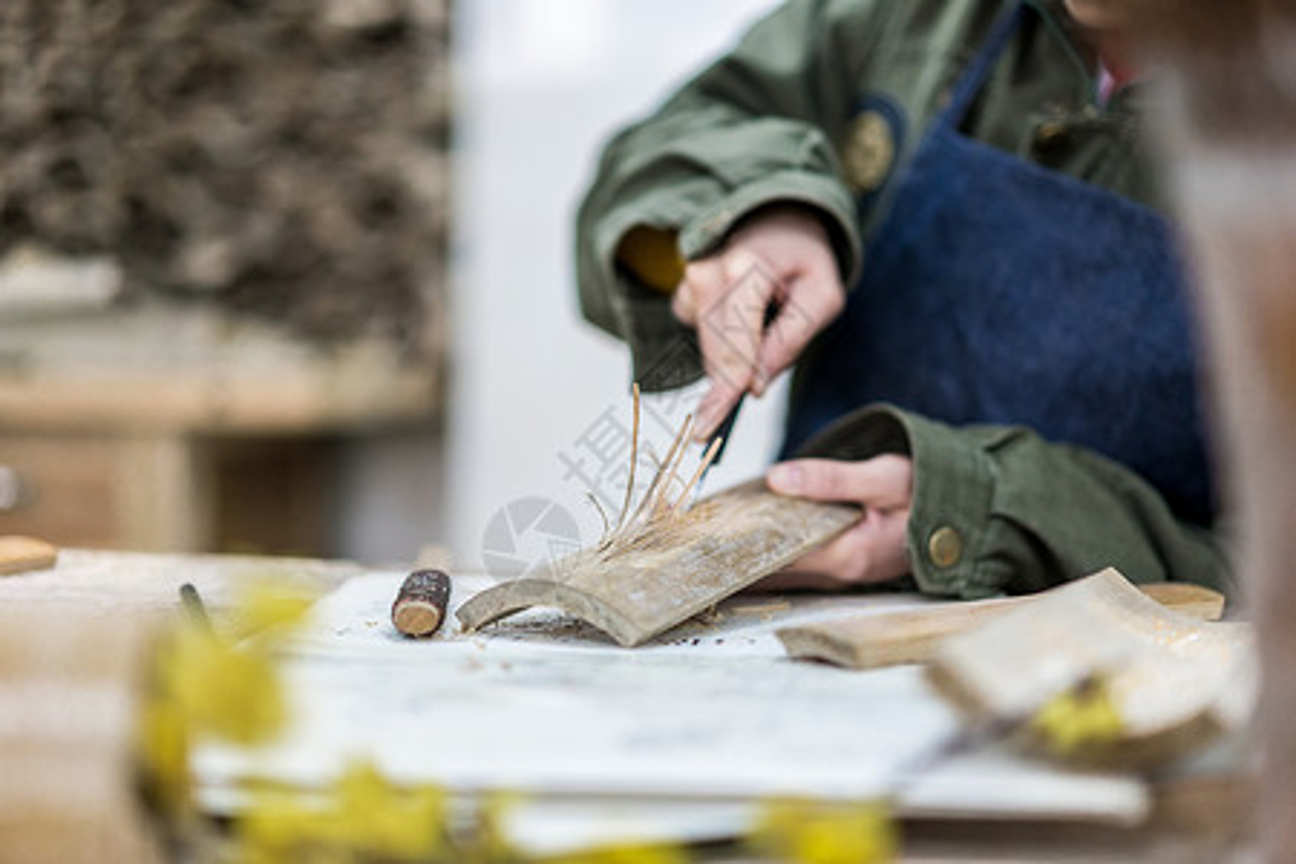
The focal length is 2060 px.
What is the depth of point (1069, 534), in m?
1.529
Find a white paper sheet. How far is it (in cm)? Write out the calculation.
Position in the image: (629, 721)
Endpoints: (205, 747), (1139, 781)
Size in the image = √((1139 - 205)² + (781 - 747)²) = 935 px
Physical size ≈ 49.0 cm
Distance from the camera = focal length × physical size / size in the image = 2060 × 49.0 / 935 = 108.0 cm
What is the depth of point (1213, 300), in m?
0.969
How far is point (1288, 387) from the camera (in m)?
0.954
